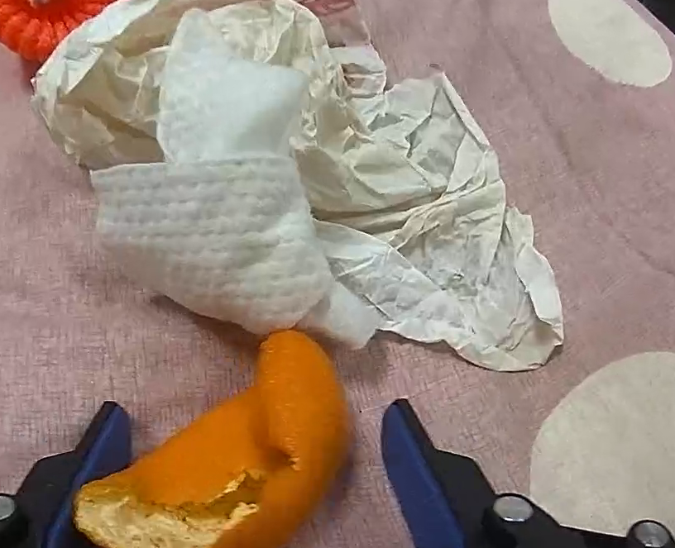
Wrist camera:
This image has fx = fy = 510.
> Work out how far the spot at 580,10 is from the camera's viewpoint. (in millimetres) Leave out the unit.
189
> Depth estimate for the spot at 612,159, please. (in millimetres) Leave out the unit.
169
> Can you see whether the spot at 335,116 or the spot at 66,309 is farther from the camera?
spot at 335,116
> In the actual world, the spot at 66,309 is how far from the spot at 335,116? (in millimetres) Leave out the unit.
96
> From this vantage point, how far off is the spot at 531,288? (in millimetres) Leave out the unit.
153
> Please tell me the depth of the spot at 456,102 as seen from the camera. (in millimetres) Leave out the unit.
176
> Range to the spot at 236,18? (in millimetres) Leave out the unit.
138
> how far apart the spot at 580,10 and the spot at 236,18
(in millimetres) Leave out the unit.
156
